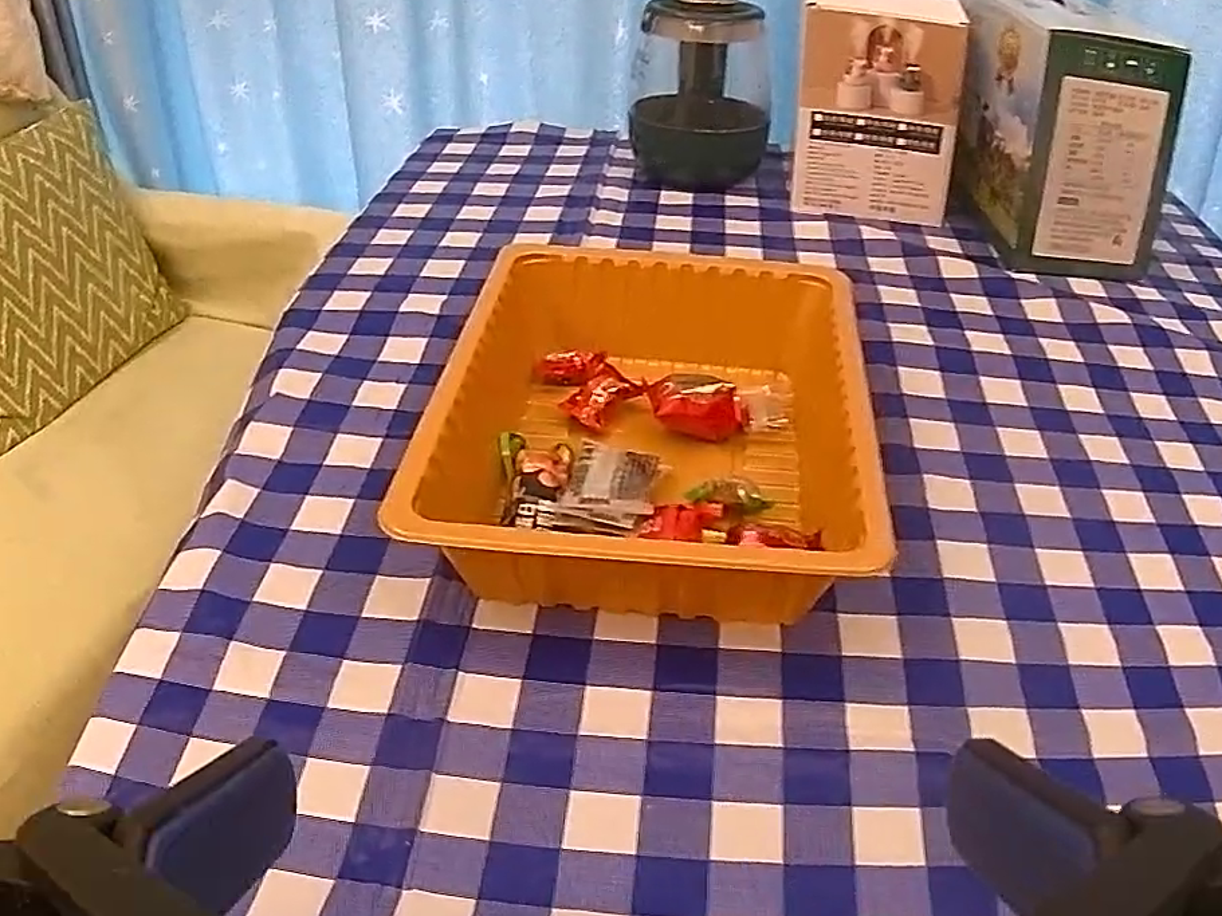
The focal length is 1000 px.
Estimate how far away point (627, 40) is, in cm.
104.6
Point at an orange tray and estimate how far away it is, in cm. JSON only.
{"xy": [757, 323], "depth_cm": 60.3}
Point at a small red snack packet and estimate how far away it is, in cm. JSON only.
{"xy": [600, 390], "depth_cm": 56.4}
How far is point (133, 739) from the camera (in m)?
0.391
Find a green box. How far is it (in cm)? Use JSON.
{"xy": [1069, 94], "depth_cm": 64.1}
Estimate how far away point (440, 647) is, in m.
0.438
